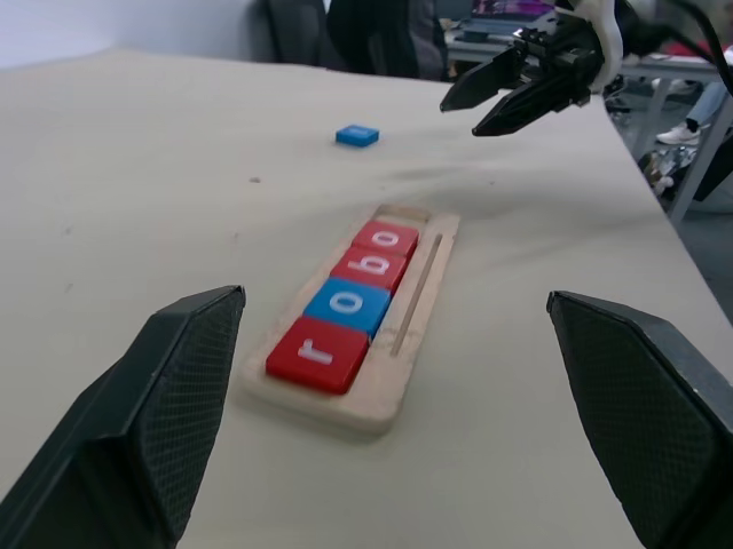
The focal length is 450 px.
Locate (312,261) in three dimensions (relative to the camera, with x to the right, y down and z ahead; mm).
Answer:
(-32, -10, 265)

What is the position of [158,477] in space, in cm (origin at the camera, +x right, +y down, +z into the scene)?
(-2.9, 2.8, 6.2)

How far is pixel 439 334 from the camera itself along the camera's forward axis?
21.8 centimetres

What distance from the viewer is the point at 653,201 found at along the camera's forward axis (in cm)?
36.1

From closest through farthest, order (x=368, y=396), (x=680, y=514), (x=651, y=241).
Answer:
(x=680, y=514) < (x=368, y=396) < (x=651, y=241)

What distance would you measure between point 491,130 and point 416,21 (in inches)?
30.44

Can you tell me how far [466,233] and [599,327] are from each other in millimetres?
224

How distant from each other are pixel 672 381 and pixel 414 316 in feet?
0.515

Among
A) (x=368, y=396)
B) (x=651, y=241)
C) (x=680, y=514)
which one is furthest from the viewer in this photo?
(x=651, y=241)

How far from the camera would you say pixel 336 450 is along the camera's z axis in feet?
0.526

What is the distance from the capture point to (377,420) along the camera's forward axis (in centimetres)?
16.7

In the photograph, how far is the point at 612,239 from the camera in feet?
1.001

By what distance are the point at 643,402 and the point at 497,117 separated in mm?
293

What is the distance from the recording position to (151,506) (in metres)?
0.062

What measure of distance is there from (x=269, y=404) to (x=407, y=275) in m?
0.106

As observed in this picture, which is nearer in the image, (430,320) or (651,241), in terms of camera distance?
(430,320)

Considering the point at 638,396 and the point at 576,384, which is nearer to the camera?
the point at 638,396

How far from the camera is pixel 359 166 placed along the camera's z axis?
1.287 ft

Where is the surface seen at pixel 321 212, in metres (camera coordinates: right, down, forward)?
(-0.032, -0.046, 0.315)

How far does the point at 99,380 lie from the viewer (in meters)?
0.063

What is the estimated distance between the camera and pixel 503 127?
33.0cm

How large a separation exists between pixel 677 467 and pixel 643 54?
355 mm

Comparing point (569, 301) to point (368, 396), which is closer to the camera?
point (569, 301)
